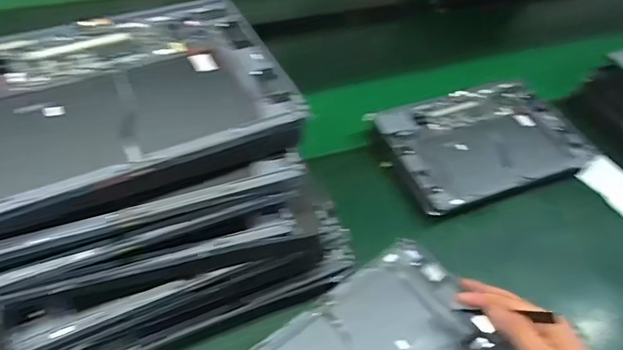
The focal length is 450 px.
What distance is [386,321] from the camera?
1.411ft

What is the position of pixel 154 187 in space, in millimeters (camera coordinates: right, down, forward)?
(-108, 9, 307)

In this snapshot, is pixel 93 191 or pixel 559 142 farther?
pixel 559 142

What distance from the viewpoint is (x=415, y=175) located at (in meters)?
0.538

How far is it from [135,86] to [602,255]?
1.751 feet

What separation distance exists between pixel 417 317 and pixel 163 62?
12.86 inches

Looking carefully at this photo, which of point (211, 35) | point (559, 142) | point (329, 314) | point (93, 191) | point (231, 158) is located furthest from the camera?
point (559, 142)

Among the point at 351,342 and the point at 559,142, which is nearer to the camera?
the point at 351,342

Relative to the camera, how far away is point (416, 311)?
0.441m

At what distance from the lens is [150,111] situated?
1.066ft

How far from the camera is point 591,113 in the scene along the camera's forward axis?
26.46 inches

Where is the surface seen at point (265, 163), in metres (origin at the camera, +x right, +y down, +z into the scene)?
(-0.035, -0.008, 0.339)

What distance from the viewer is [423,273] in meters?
0.467

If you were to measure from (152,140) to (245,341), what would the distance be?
209 millimetres

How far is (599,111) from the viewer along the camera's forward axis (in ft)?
2.152

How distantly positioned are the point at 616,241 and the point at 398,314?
0.942 feet

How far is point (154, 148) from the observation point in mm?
307

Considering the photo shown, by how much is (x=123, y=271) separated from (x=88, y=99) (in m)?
0.128

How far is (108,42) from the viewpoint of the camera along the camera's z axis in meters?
0.366

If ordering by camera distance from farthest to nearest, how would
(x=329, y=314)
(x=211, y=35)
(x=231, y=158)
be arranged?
(x=329, y=314) → (x=211, y=35) → (x=231, y=158)

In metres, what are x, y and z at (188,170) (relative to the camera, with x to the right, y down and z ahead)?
(-0.087, -0.003, 0.316)

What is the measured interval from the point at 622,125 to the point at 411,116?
11.44 inches

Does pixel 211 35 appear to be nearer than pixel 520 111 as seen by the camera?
Yes
